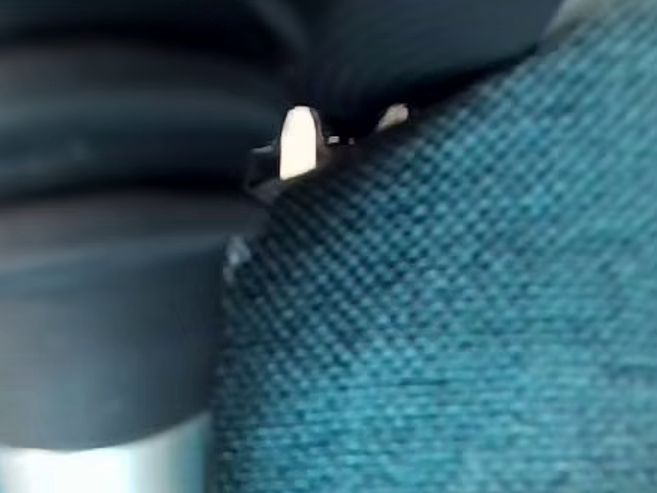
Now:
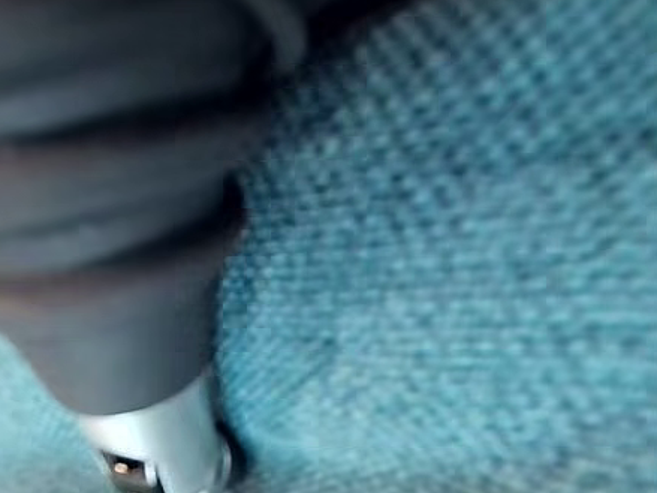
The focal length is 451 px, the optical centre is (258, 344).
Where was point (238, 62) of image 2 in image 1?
moved
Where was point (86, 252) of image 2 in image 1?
moved
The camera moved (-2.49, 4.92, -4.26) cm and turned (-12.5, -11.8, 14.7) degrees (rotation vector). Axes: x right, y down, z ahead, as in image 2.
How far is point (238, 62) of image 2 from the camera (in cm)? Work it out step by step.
Match in image 1: it moved, so can't triangulate
Depth ≈ 7.2 cm
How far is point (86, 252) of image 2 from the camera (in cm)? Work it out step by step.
Match in image 1: it moved, so can't triangulate
Depth ≈ 7.2 cm
